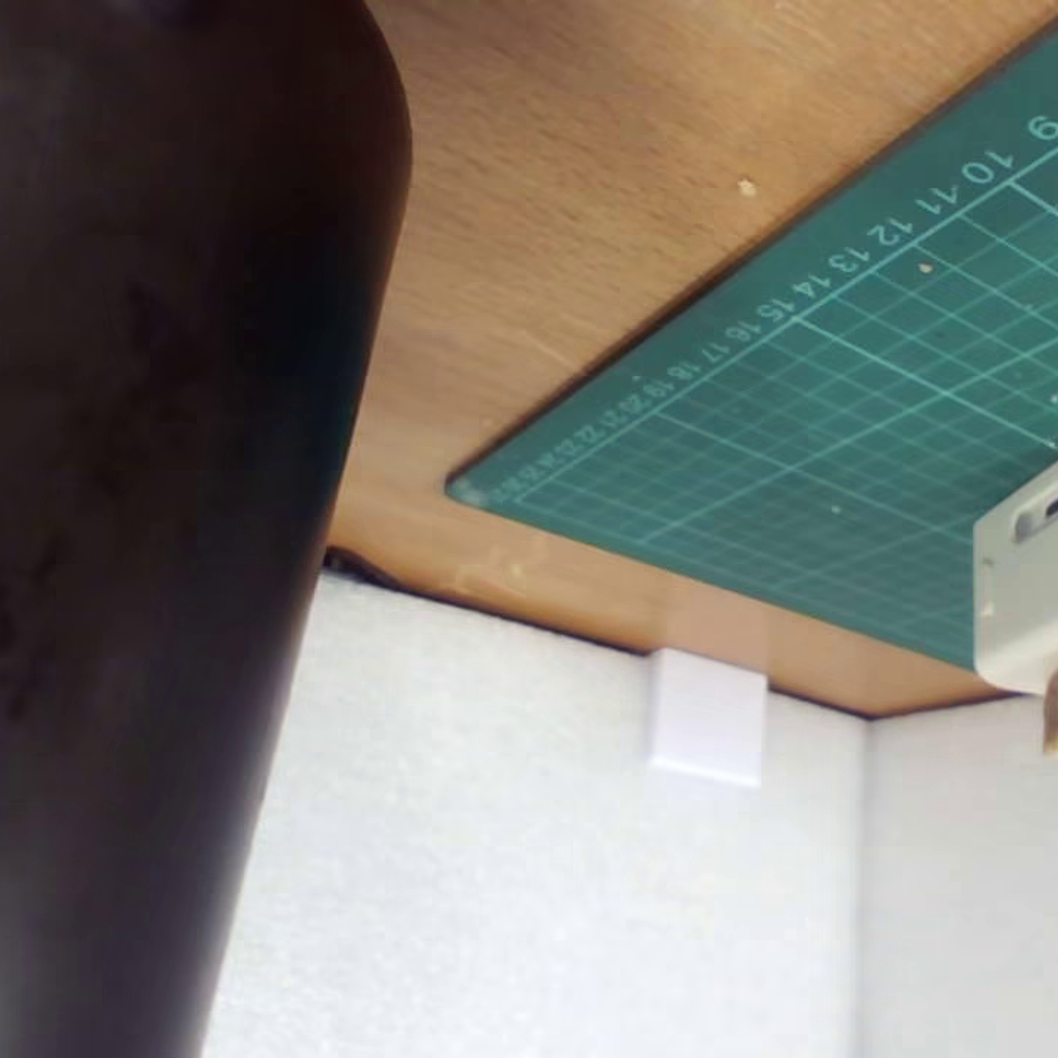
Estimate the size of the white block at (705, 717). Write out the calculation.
Physical size ≈ 6.8 cm
Opposite edges: (700, 776), (710, 660)
Apparent size = √((710 - 700)² + (776 - 660)²) = 116 px
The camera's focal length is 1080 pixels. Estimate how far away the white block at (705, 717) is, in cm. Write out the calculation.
Depth = focal length · physical size / apparent size = 1080 · 6.8 / 116 = 63.3 cm
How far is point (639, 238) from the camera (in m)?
0.289
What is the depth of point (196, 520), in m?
0.147
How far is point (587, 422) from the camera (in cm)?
38.2
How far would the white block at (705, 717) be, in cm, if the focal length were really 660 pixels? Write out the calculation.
Depth = focal length · physical size / apparent size = 660 · 6.8 / 116 = 38.7 cm
